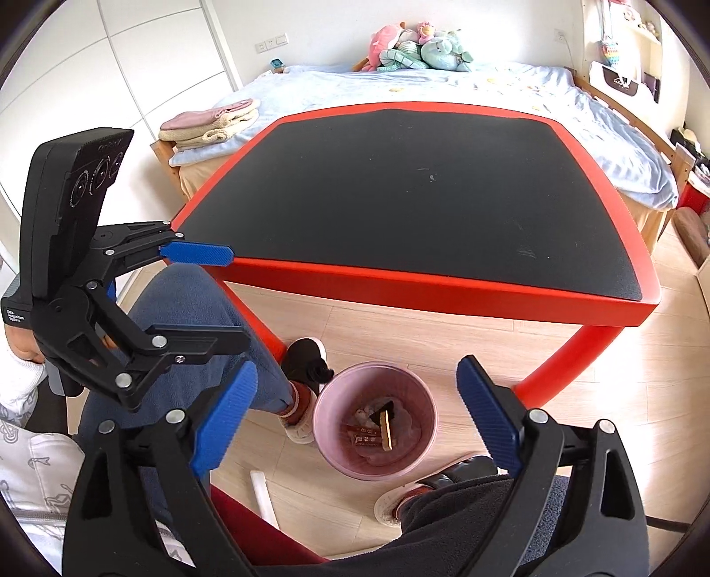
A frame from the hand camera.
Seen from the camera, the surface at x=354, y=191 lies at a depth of 33.0 cm.
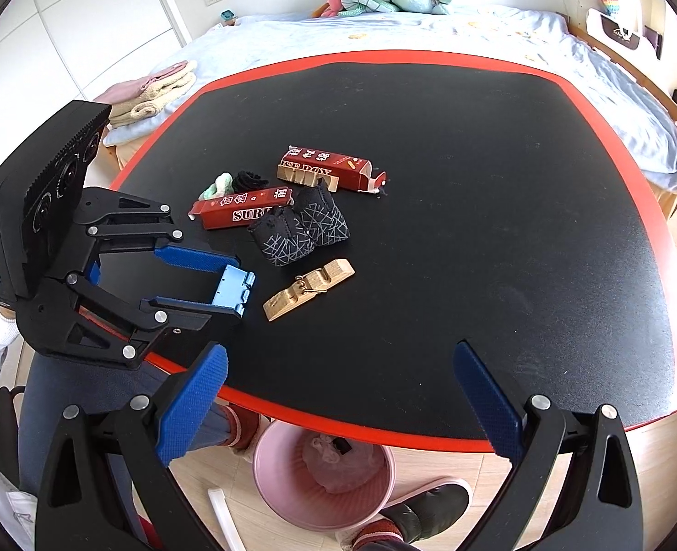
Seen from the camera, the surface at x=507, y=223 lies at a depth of 16.6 cm.
